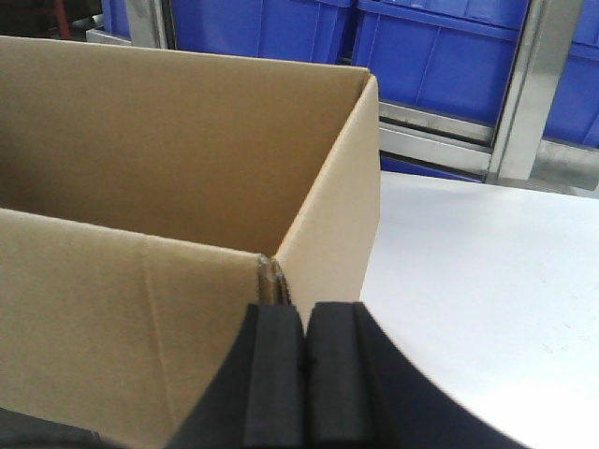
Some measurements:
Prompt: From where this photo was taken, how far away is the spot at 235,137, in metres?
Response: 0.417 m

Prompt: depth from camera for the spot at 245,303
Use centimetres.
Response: 14.8 cm

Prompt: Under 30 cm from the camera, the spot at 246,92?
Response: no

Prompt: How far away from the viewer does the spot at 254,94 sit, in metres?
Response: 0.387 m

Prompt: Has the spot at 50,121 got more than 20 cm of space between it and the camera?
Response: yes

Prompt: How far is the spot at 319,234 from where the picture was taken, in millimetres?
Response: 195 mm

